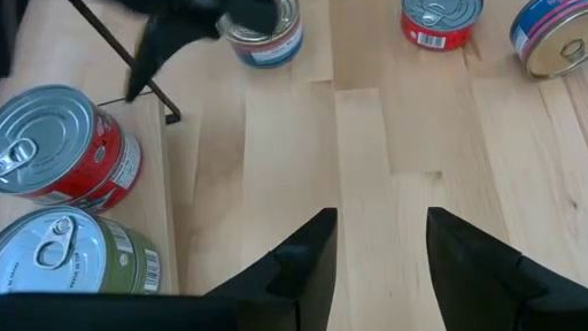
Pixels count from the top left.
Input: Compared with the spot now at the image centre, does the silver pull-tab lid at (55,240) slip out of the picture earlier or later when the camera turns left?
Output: later
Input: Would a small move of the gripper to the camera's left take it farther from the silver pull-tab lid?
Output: no
